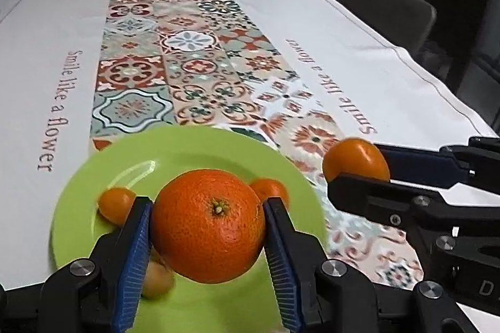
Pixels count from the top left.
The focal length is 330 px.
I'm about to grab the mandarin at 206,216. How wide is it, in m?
0.037 m.
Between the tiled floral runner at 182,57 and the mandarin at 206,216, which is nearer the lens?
The mandarin.
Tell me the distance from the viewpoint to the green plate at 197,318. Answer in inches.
7.6 in.
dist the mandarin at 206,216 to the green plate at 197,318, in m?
0.139 m.
